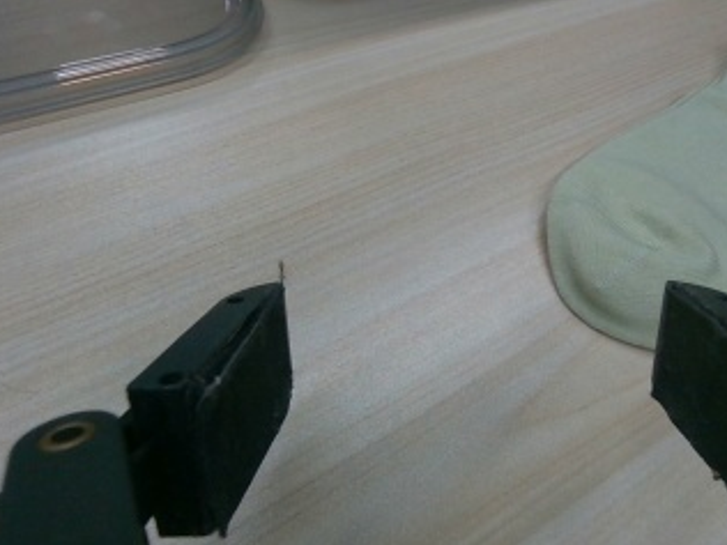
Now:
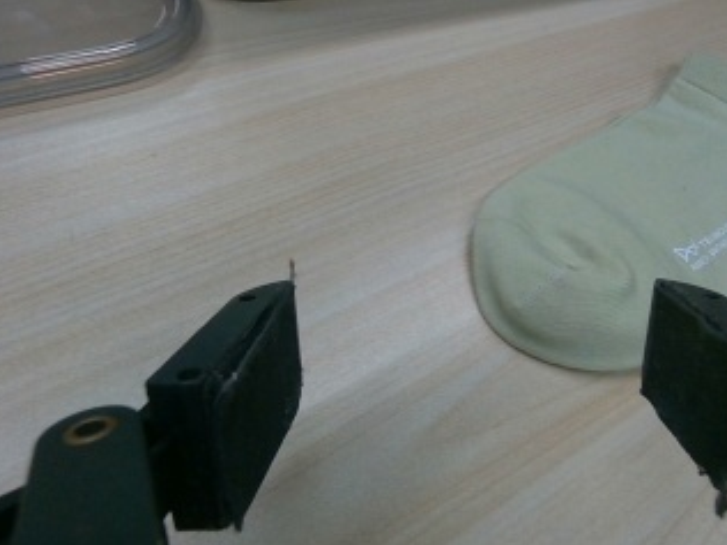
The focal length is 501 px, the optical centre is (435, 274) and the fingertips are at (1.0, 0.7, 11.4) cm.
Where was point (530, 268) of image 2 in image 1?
[610, 248]
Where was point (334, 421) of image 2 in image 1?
[421, 404]
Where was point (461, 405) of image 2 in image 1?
[546, 388]
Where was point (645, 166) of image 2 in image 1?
[715, 145]
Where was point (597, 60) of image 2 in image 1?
[655, 40]
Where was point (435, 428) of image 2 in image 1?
[523, 411]
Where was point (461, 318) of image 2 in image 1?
[539, 301]
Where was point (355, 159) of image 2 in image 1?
[421, 145]
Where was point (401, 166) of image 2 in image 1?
[467, 151]
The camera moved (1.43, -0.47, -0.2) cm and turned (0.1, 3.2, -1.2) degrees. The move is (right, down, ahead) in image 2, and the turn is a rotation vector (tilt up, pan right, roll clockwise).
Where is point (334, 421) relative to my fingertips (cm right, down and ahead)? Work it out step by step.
In image 1: (421, 404)
Lens distortion: small
Without the rotation = (421, 404) rotated by (-0.1, -3.2, 1.2) degrees = (390, 405)
Shift in x = 390 - 334 = 56 px
Pixels from centre = 390 - 435 = -45 px
Depth = (focal length * move right - pixels from centre * move ahead) / shift = (501 * 1.43 - (-45) * (-0.2)) / 56 = (716.43 - 9) / 56 = 707.43 / 56 = 12.6 cm
Right of the camera = (x - centre x) * depth / focal length = (334 - 435) * 12.6 / 501 = -2.5 cm
Down from the camera = (y - centre y) * depth / focal length = (421 - 274) * 12.6 / 501 = 3.7 cm
From the fingertips = (right, down, depth) - fingertips = (-2.5, 3.7, 12.6) - (1.0, 0.7, 11.4) = (-3.5, 3.0, 1.2) cm
Between the fingers? no
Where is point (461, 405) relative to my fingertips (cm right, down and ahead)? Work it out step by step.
In image 1: (546, 388)
Lens distortion: small
Without the rotation = (546, 388) rotated by (-0.1, -3.2, 1.2) degrees = (515, 390)
Shift in x = 515 - 461 = 54 px
Pixels from centre = 515 - 435 = 80 px
Depth = (focal length * move right - pixels from centre * move ahead) / shift = (501 * 1.43 - 80 * (-0.2)) / 54 = (716.43 - (-16)) / 54 = 732.43 / 54 = 13.6 cm
Right of the camera = (x - centre x) * depth / focal length = (461 - 435) * 13.6 / 501 = 0.7 cm
Down from the camera = (y - centre y) * depth / focal length = (405 - 274) * 13.6 / 501 = 3.6 cm
From the fingertips = (right, down, depth) - fingertips = (0.7, 3.6, 13.6) - (1.0, 0.7, 11.4) = (-0.3, 2.9, 2.2) cm
Between the fingers? no
